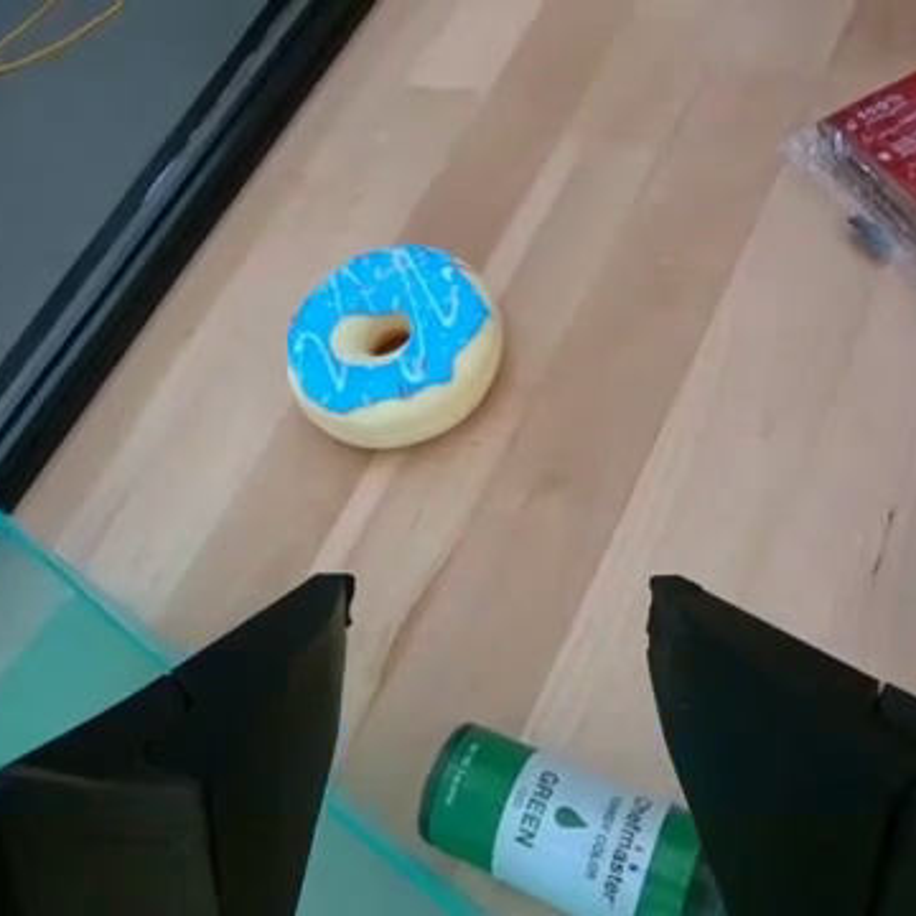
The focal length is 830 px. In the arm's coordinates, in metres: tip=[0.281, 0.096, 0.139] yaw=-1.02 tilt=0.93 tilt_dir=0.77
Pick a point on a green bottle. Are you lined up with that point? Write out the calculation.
Green bottle: at (576, 820)
Going straight down, the gripper lands at: (592, 780)
Offset right in the picture: about -0.005 m
Offset up in the picture: about -0.010 m
Picture right, in the arm's axes = (cos(yaw), sin(yaw)) = (cos(-1.02), sin(-1.02)) = (0.523, -0.852)
Picture up, in the arm's axes = (-sin(yaw), cos(yaw)) = (0.852, 0.523)
Move = offset right * picture right + offset up * picture up = -0.005 * (0.523, -0.852) + (-0.010) * (0.852, 0.523) = (-0.011, -0.001) m
New position = tip + move = (0.281, 0.096) + (-0.011, -0.001) = (0.270, 0.095) m
Distance to move = sqrt((-0.011)^2 + (-0.001)^2) = 0.011 m
Lined up (within 0.02 m)? 0.011 < 0.02, so yes
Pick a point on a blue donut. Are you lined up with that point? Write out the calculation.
Blue donut: at (390, 342)
Going straight down, the gripper lands at: (592, 780)
Offset right in the picture: about -0.058 m
Offset up in the picture: about 0.165 m
Picture right, in the arm's axes = (cos(yaw), sin(yaw)) = (cos(-1.02), sin(-1.02)) = (0.523, -0.852)
Picture up, in the arm's axes = (-sin(yaw), cos(yaw)) = (0.852, 0.523)
Move = offset right * picture right + offset up * picture up = -0.058 * (0.523, -0.852) + 0.165 * (0.852, 0.523) = (0.110, 0.136) m
New position = tip + move = (0.281, 0.096) + (0.110, 0.136) = (0.391, 0.232) m
Distance to move = sqrt(0.110^2 + 0.136^2) = 0.175 m
Lined up (within 0.02 m)? 0.175 >= 0.02, so no
